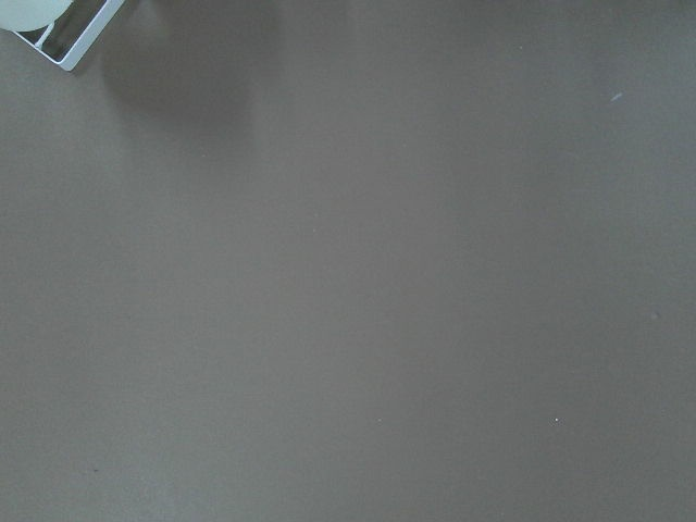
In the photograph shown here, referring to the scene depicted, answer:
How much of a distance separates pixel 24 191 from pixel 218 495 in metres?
0.277

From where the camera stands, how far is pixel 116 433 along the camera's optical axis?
1.268 feet

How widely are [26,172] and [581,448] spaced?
47.3 centimetres

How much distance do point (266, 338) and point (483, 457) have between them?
0.610ft

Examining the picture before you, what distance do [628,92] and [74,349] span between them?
0.465 meters

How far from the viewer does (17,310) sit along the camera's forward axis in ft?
1.278

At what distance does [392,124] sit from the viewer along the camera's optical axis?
385 millimetres

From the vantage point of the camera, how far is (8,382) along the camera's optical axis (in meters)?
0.389

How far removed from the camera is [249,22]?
0.389 metres

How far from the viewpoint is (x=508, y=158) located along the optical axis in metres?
0.383

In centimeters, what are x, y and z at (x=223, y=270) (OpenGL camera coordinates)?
(-9.5, -0.5, -38.6)

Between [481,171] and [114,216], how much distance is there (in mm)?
282

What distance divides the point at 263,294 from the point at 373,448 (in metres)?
0.143

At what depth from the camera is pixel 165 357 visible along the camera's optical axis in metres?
0.387

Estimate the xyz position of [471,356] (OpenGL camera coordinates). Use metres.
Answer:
(0.093, -0.069, -0.381)

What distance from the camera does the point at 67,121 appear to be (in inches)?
15.38

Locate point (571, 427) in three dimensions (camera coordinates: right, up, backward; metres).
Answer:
(0.167, -0.123, -0.379)

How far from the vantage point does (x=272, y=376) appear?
0.385m
